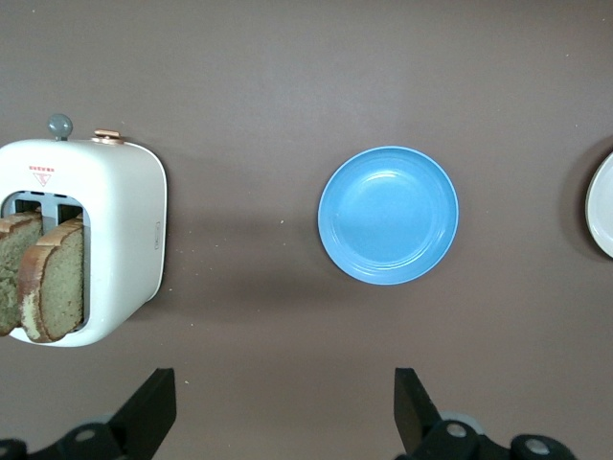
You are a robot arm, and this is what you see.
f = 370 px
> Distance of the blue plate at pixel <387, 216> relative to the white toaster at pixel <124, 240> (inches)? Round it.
Looks like 14 in.
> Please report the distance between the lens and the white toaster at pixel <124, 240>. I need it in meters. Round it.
Roughly 0.41 m from the viewpoint.
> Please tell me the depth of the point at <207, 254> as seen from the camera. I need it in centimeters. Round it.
The depth is 55 cm.
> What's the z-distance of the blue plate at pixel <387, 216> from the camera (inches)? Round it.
It's roughly 21 in from the lens.
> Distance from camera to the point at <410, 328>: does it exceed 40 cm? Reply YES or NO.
YES
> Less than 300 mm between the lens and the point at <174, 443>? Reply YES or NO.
NO
